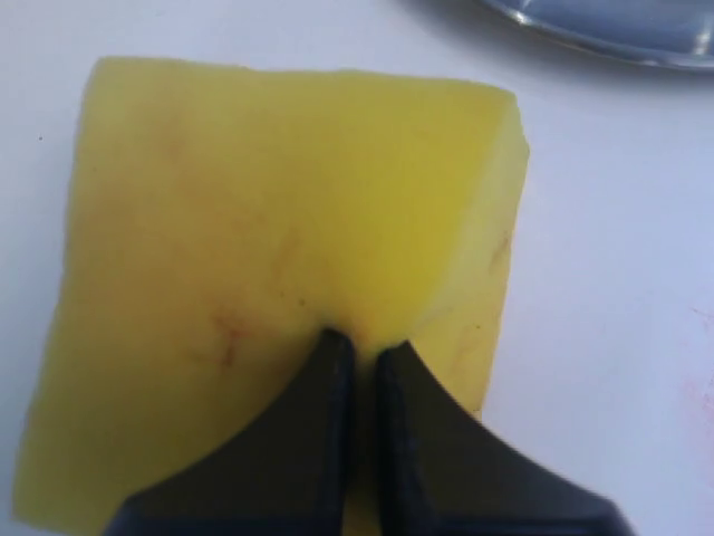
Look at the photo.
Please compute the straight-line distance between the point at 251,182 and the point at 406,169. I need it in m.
0.041 metres

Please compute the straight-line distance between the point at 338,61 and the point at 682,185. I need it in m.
0.110 metres

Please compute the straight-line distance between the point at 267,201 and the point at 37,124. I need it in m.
0.120 metres

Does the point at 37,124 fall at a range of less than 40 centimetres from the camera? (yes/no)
yes

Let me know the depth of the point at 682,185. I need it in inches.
6.2 inches

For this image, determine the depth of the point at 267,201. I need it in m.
0.142 metres

